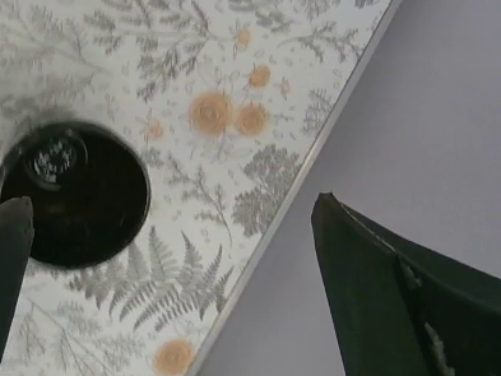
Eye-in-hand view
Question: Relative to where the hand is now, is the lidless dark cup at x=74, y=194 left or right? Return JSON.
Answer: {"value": "left"}

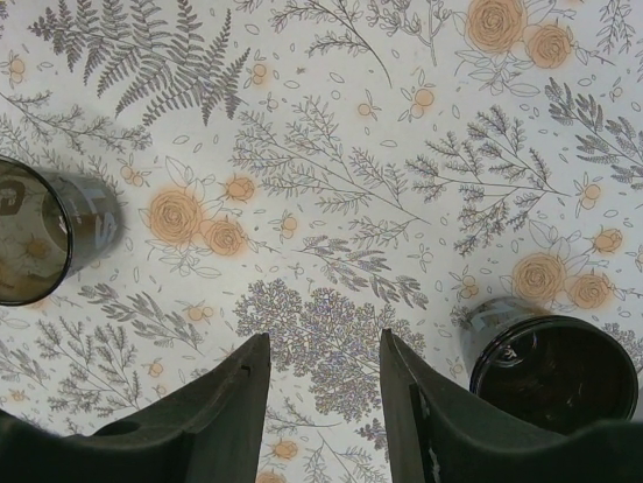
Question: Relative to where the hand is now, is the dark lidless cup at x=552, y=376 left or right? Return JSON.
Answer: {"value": "right"}

